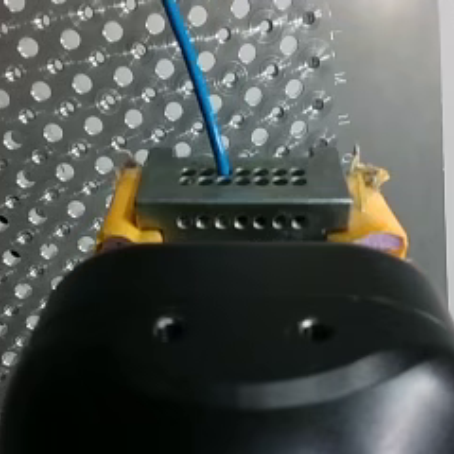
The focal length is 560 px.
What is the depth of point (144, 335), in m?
0.072
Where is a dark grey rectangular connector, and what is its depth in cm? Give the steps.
Location: (282, 201)
Endpoints: (137, 195), (349, 195)
Apparent size = 349 − 137 = 212 px
Real size ≈ 4.7 cm
Depth = focal length × real size ÷ apparent size = 560 × 4.7 ÷ 212 = 12.4 cm
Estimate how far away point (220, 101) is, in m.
0.279
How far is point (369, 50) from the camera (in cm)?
27.4
